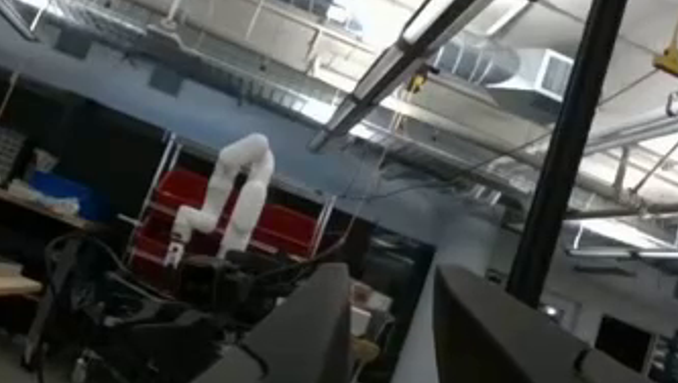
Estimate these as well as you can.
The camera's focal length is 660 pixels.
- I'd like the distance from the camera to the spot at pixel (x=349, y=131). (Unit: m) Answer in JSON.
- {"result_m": 4.82}
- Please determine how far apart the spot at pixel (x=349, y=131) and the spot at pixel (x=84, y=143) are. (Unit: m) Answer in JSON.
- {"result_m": 1.86}
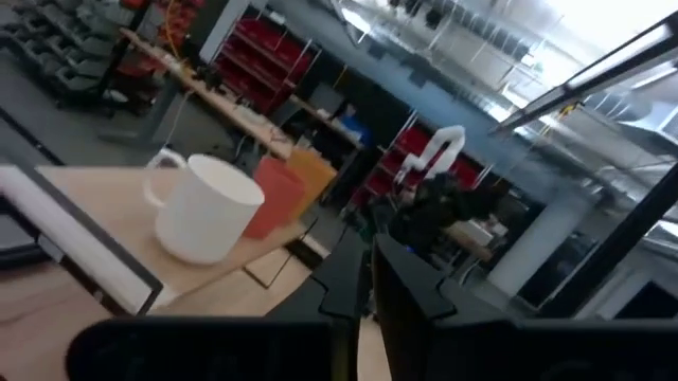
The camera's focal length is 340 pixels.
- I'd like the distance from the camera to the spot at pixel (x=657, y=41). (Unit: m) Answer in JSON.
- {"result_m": 1.54}
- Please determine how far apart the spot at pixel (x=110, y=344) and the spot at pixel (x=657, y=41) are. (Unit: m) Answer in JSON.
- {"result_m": 2.20}
